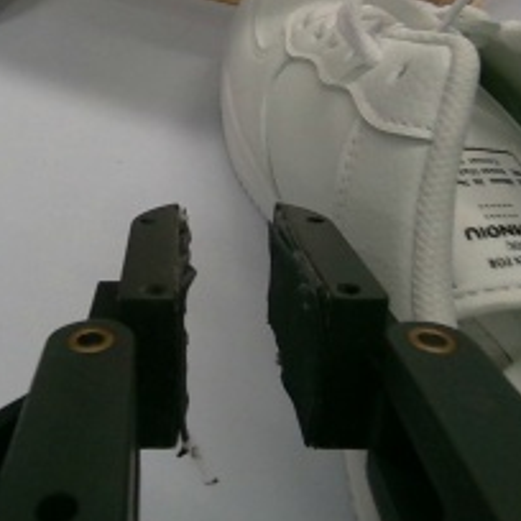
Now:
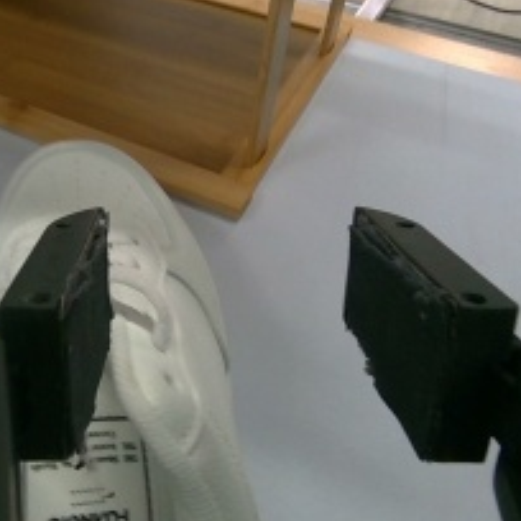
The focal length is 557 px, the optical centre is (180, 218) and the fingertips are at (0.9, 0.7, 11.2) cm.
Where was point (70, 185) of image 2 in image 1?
out of view
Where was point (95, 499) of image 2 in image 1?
[507, 213]
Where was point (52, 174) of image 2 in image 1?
out of view
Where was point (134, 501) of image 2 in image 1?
out of view
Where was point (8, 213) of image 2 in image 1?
[261, 13]
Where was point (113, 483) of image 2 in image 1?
[518, 202]
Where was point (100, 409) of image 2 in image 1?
[475, 139]
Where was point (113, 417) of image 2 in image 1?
[491, 149]
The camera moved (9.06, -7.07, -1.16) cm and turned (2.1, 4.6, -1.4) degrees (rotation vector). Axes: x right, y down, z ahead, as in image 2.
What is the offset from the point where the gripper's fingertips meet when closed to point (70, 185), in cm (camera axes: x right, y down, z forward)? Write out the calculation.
In image 1: out of view, so can't triangulate
Depth ≈ 24.6 cm
Right of the camera = (x - centre x) · depth / focal length = (70 - 180) · 24.6 / 557 = -4.9 cm
Down from the camera = (y - centre y) · depth / focal length = (185 - 218) · 24.6 / 557 = -1.5 cm
From the fingertips = (right, down, depth) - fingertips = (-4.9, -1.5, 24.6) - (0.9, 0.7, 11.2) = (-5.8, -2.2, 13.4) cm
Between the fingers? no
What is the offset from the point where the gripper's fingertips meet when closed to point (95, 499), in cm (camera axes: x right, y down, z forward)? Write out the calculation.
In image 1: (507, 213)
Lens distortion: small
Corrected for the turn = (507, 213) rotated by (-2.1, -4.6, 1.4) degrees = (449, 240)
Shift in x = 449 - 95 = 354 px
Pixels from centre = 449 - 180 = 269 px
Depth = (focal length · move right - pixels from centre · move ahead) / shift = (557 · 9.06 - 269 · (-1.16)) / 354 = (5046.42 - (-312.04)) / 354 = 5358.46 / 354 = 15.1 cm
Right of the camera = (x - centre x) · depth / focal length = (95 - 180) · 15.1 / 557 = -2.3 cm
Down from the camera = (y - centre y) · depth / focal length = (499 - 218) · 15.1 / 557 = 7.6 cm
From the fingertips = (right, down, depth) - fingertips = (-2.3, 7.6, 15.1) - (0.9, 0.7, 11.2) = (-3.2, 6.9, 3.9) cm
Between the fingers? no
